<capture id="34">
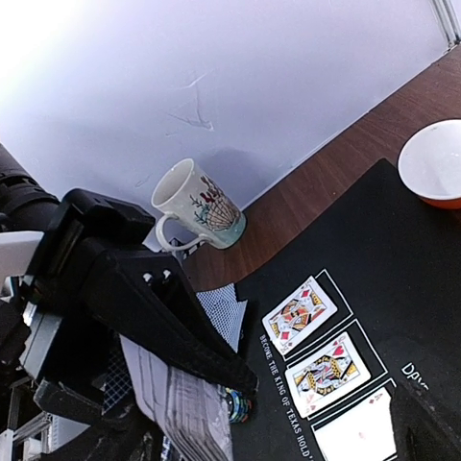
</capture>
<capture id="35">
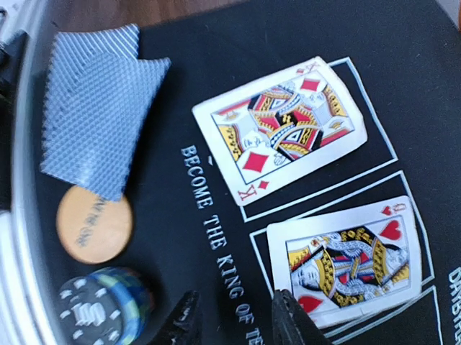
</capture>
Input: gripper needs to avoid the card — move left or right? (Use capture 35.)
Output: left
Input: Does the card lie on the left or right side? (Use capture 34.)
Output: right
